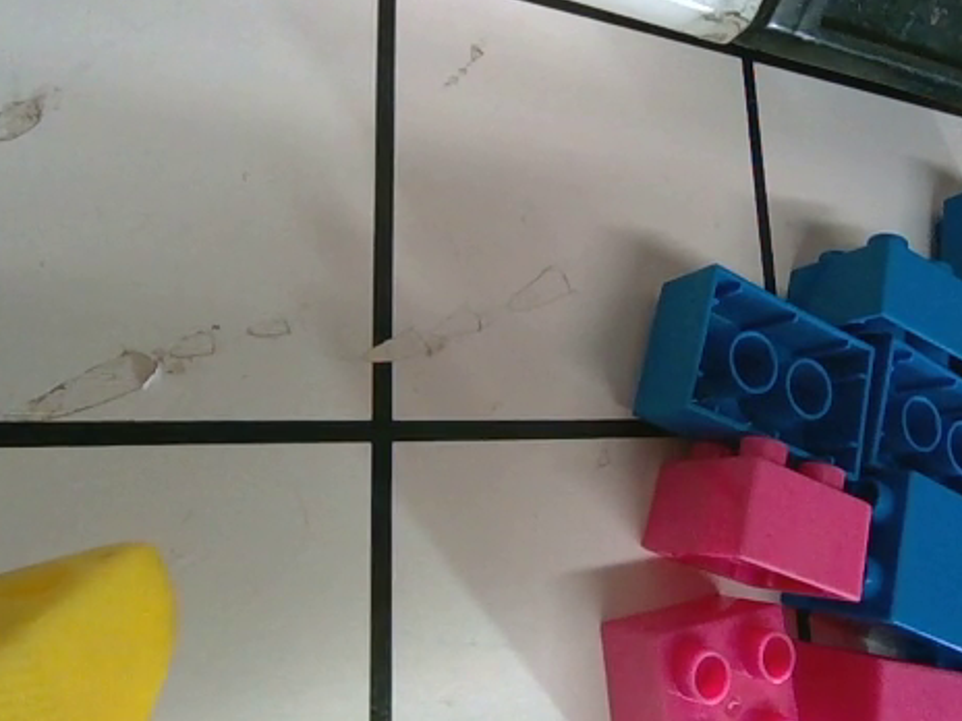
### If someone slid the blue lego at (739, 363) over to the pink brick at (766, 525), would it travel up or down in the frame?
down

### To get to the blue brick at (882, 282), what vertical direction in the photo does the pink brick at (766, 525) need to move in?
up

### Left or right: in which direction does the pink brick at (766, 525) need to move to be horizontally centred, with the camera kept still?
left

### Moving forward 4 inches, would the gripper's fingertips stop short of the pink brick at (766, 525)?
no

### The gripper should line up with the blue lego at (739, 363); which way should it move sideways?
right

